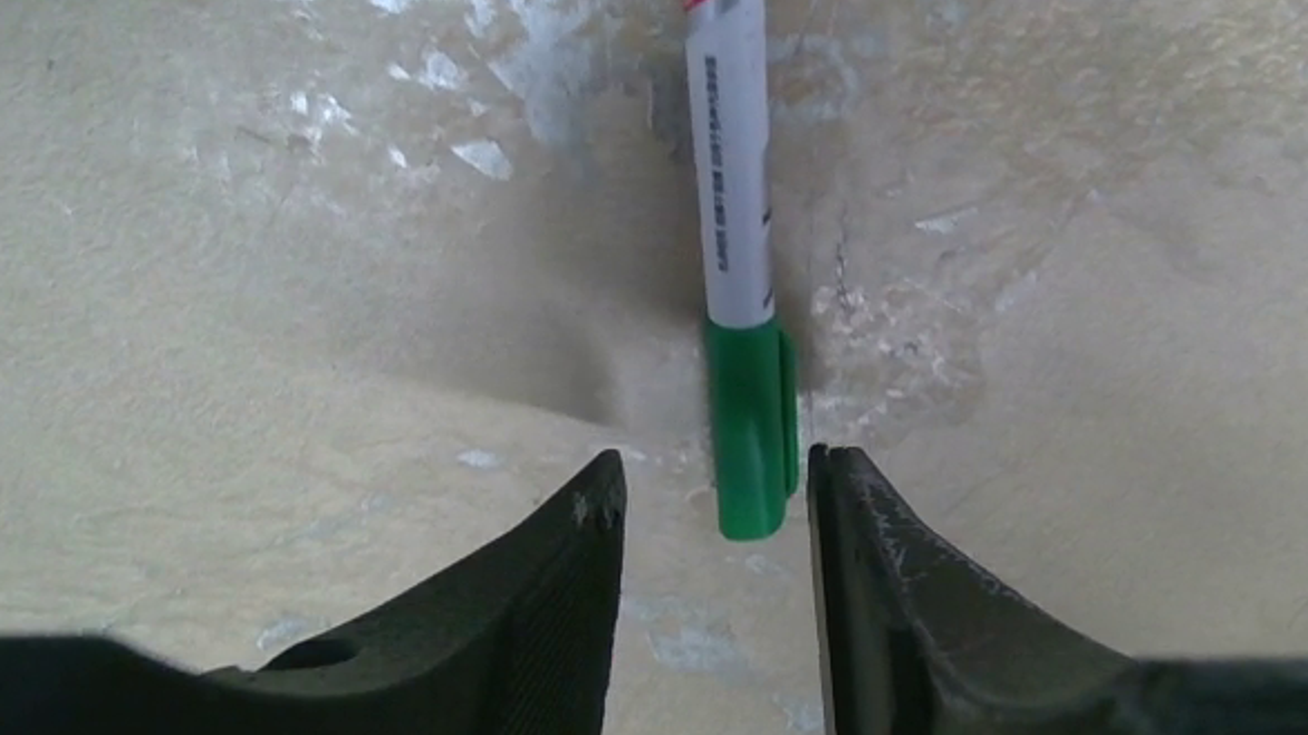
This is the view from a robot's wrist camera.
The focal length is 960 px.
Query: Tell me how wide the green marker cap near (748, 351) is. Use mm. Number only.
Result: 14
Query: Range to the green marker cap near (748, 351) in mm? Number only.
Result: 144
